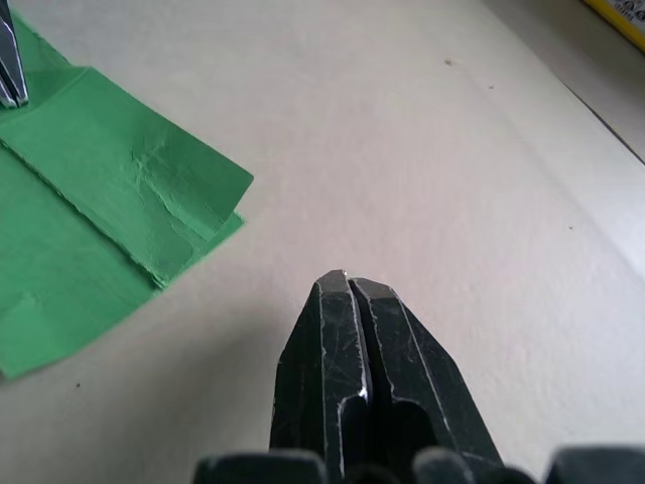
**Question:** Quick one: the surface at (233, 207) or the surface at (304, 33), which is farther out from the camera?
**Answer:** The surface at (304, 33)

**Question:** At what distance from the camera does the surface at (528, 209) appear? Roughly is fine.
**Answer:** 15 centimeters

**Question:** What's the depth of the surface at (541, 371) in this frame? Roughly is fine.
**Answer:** 12 centimeters

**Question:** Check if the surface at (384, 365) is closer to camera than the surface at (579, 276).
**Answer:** Yes

